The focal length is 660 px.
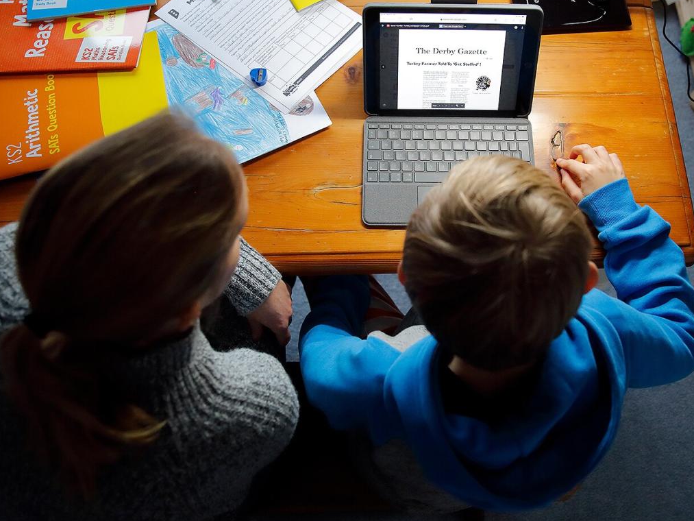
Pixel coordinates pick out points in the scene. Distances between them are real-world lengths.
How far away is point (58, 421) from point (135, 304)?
0.45 ft

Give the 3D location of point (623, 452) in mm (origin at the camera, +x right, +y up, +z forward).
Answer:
(624, -433, 1509)

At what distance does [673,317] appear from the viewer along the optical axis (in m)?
0.92

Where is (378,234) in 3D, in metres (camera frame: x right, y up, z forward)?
(0.05, 0.04, 0.99)

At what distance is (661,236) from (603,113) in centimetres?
24

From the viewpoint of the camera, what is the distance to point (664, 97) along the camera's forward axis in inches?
43.1

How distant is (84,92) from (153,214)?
560 millimetres

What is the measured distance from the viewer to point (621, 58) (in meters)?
1.13

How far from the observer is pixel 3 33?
1.11 metres

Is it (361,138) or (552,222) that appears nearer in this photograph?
(552,222)

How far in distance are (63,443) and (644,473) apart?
1.31 metres

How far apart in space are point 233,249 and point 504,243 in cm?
30

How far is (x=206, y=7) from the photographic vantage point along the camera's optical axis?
115 cm

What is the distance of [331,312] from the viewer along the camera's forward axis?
107cm

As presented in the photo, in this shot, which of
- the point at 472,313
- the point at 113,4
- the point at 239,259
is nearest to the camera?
the point at 472,313

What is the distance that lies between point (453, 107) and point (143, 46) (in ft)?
1.73

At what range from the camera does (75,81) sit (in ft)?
3.49

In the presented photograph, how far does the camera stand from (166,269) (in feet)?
2.02

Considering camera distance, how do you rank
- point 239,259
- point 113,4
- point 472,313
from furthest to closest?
point 113,4
point 239,259
point 472,313

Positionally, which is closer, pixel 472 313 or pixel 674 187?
pixel 472 313

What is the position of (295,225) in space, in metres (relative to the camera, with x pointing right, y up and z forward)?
(-0.08, 0.05, 0.99)

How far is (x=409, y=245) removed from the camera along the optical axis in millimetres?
697

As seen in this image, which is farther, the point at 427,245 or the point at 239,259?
the point at 239,259
